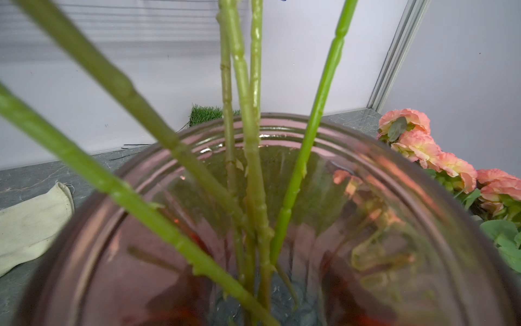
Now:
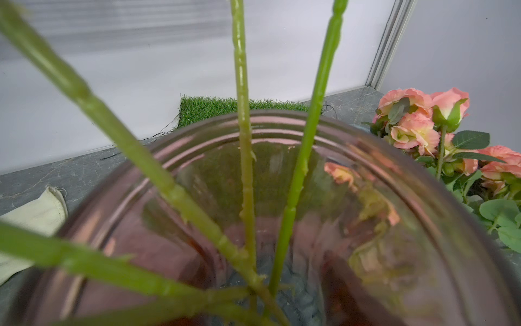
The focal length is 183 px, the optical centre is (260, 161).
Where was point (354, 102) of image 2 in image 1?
[356, 122]
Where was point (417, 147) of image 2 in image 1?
[418, 162]
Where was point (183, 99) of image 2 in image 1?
[194, 108]
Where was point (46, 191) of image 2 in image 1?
[55, 187]
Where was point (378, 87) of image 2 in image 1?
[379, 110]
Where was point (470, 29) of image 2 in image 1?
[465, 62]
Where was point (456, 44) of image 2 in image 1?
[452, 75]
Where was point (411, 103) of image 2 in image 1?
[408, 121]
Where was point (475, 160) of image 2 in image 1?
[473, 179]
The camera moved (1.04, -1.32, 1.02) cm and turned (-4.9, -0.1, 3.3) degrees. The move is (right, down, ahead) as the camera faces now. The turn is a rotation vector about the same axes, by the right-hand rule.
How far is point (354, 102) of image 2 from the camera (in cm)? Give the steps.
In image 1: (356, 122)
Lens distortion: small
With the camera's turn undone = (356, 122) rotated by (4.9, 0.1, -3.3) degrees = (356, 100)
Shift in x = 356 - 354 = 2 px, too small to triangulate
Depth ≈ 51.6 cm
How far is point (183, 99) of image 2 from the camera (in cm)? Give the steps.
In image 1: (194, 108)
Lens distortion: small
With the camera's turn undone = (194, 108) rotated by (4.9, 0.1, -3.3) degrees = (189, 95)
Shift in x = 189 - 183 = 6 px, too small to triangulate
Depth ≈ 43.2 cm
